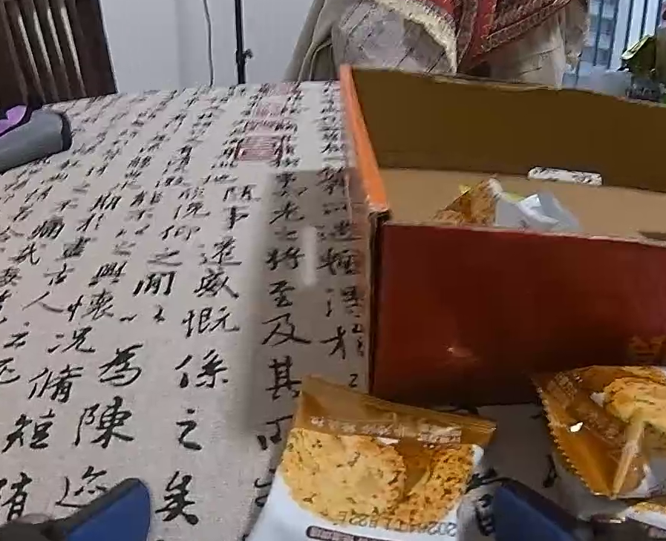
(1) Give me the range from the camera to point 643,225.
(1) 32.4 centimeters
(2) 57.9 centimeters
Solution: 1
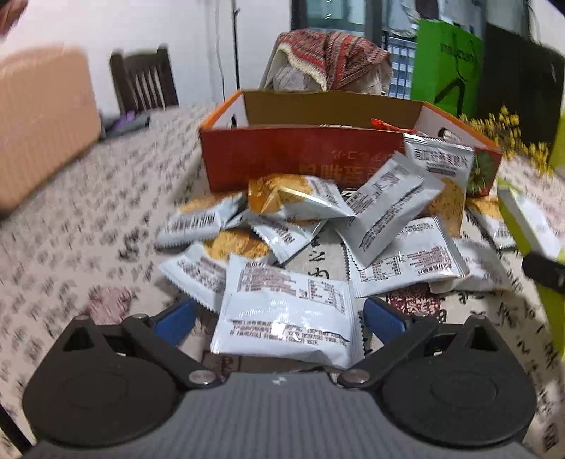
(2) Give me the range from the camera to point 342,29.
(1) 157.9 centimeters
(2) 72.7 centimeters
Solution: 1
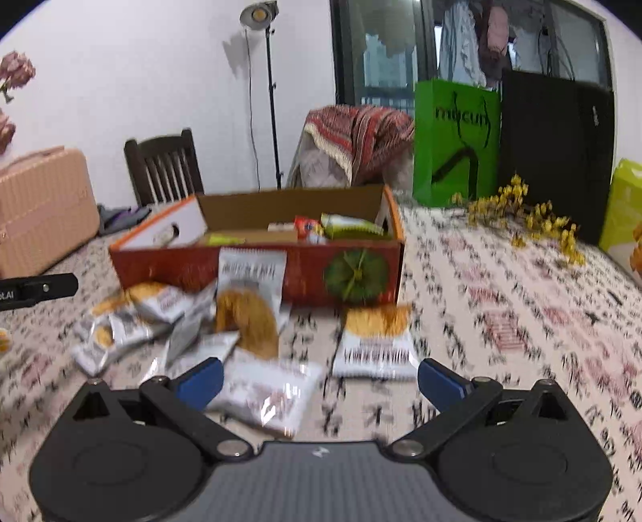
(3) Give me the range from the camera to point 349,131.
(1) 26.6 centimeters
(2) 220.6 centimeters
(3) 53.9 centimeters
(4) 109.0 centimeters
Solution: 4
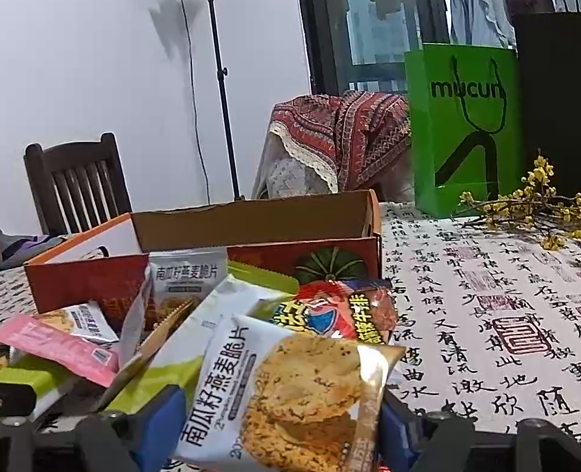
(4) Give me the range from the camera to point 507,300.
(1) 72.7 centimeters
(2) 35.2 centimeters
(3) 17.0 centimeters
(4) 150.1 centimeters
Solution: 2
